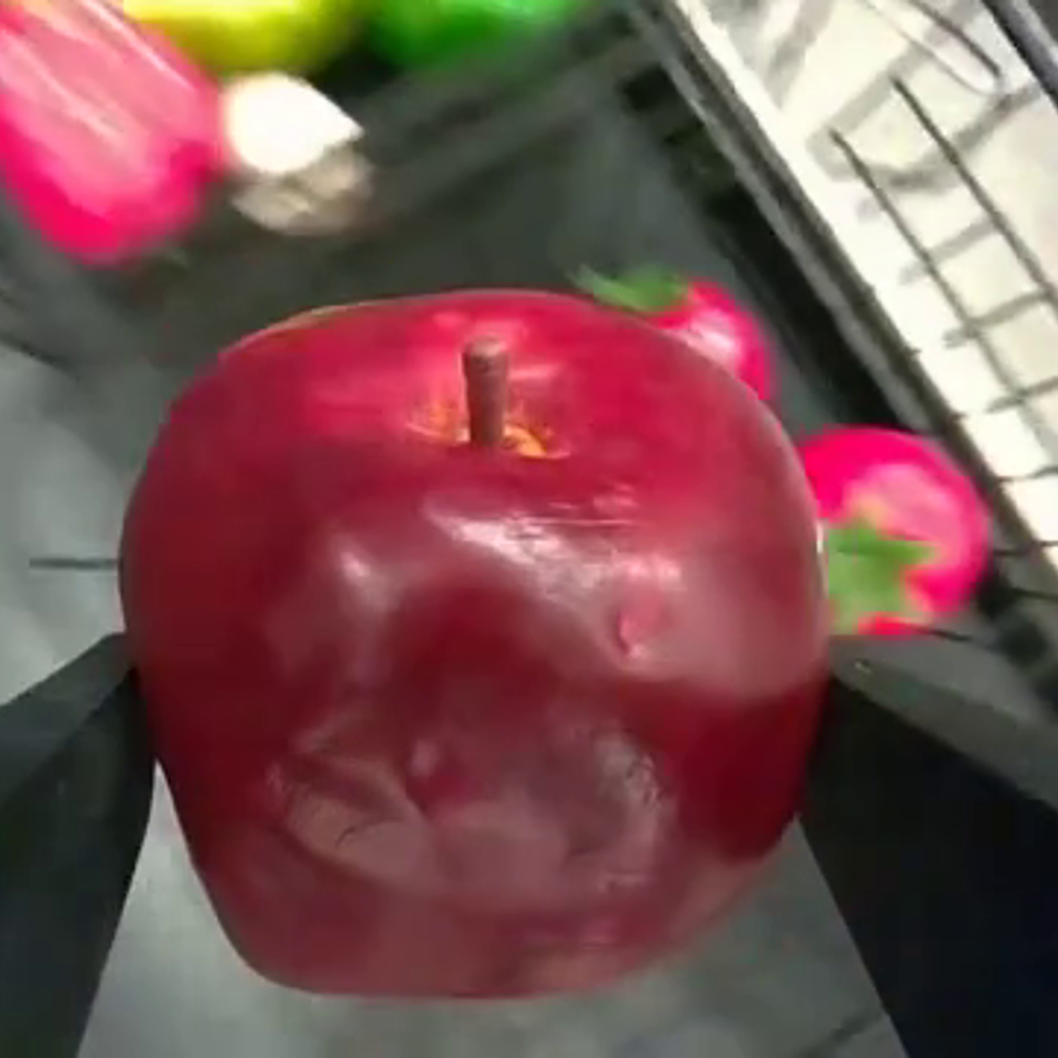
**Would the red apple @ (474, 577) make it through a 20 centimetres-wide passage?**
Yes

**camera to the red apple @ (474, 577) distance pls
Measure in cm. A rough figure will do. Don't use digits.**
Eight centimetres

